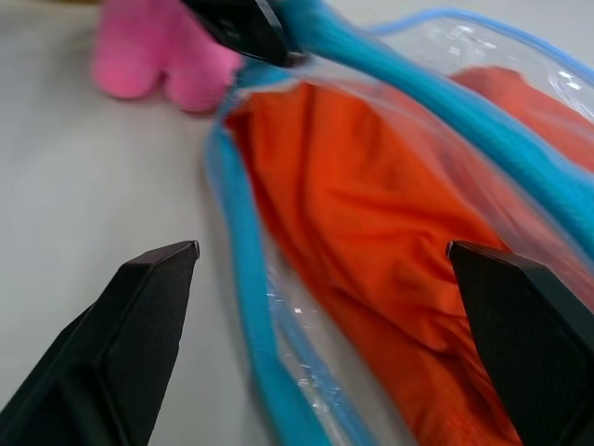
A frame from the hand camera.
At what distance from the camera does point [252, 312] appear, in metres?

Roughly 0.144 m

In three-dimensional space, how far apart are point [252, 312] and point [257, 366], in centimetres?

Roughly 2.0 cm

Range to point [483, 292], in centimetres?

Roughly 8.5 cm

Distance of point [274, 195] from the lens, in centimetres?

Roughly 15.2 cm

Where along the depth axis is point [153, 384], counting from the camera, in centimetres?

Roughly 7.2 cm

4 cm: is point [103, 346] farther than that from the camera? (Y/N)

Y

